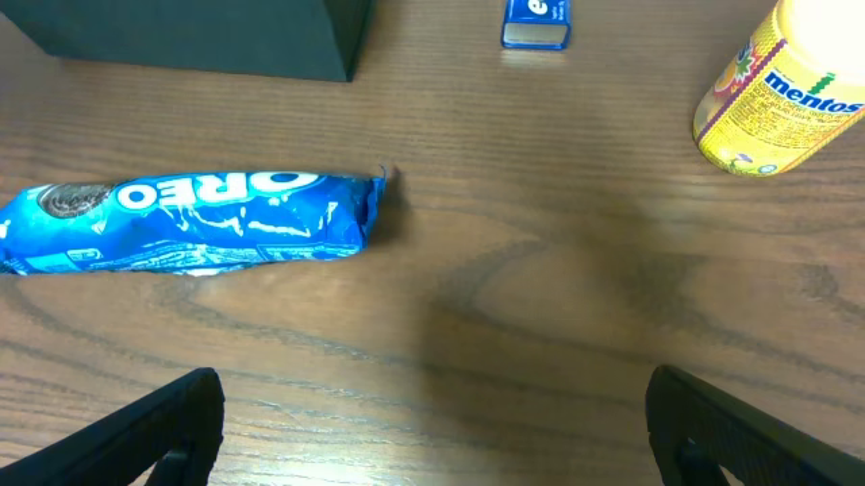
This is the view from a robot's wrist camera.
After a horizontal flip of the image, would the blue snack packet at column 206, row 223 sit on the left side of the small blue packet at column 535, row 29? No.
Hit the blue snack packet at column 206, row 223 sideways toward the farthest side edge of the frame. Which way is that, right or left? Right.
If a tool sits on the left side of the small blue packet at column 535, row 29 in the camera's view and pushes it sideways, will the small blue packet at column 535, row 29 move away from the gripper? Yes.
